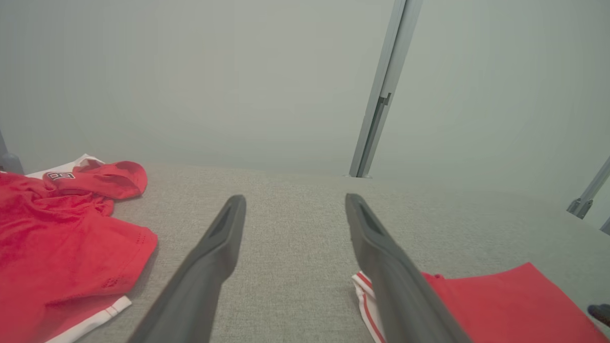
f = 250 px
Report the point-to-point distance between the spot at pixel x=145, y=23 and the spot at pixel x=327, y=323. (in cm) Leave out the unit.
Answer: 68.9
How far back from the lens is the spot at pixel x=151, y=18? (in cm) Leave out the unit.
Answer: 55.0
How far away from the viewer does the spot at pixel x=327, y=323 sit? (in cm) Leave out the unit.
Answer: 19.8
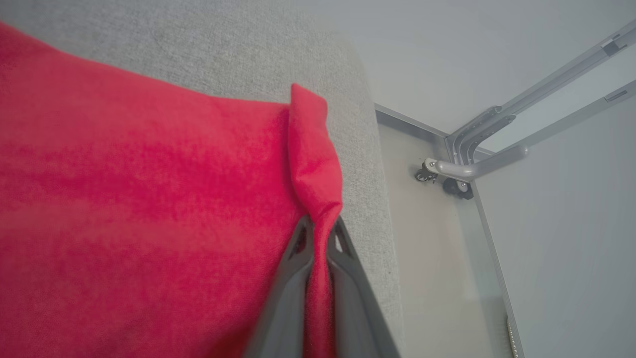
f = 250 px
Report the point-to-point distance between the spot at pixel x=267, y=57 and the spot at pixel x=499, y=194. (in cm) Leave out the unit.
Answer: 74.1
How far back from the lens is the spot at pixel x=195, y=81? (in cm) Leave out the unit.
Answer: 14.8
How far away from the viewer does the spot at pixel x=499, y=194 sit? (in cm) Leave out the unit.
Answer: 67.8
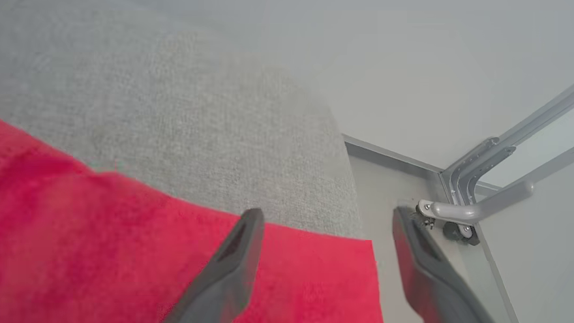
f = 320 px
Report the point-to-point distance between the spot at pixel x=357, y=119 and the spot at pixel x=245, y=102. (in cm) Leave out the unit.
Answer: 46.5
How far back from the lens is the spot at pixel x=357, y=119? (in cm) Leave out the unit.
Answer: 66.6
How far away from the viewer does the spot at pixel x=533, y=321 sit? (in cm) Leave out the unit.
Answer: 57.0
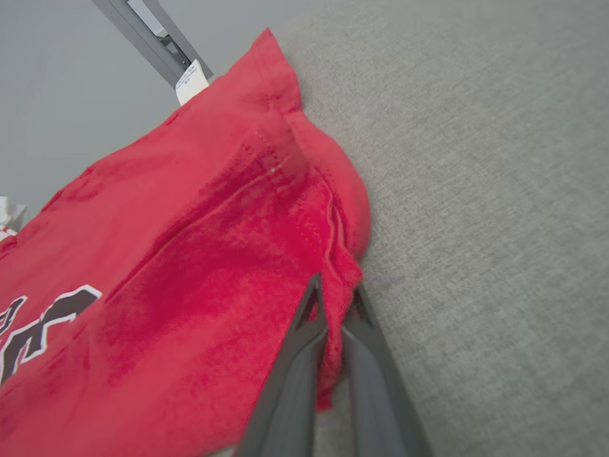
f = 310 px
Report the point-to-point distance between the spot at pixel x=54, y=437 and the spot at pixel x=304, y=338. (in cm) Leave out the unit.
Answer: 12.2
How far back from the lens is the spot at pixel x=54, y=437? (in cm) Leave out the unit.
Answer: 12.1
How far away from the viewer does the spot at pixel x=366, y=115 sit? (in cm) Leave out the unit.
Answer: 14.4
